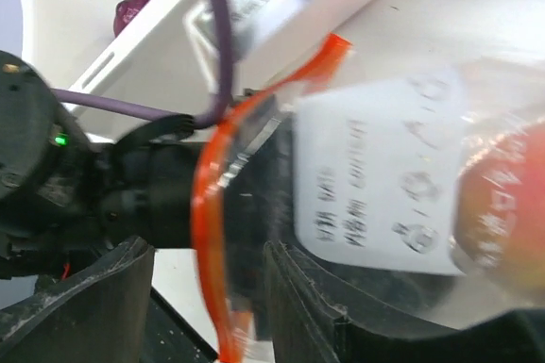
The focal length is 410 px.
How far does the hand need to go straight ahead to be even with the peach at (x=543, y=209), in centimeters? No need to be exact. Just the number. 2
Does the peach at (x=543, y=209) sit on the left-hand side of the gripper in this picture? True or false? False
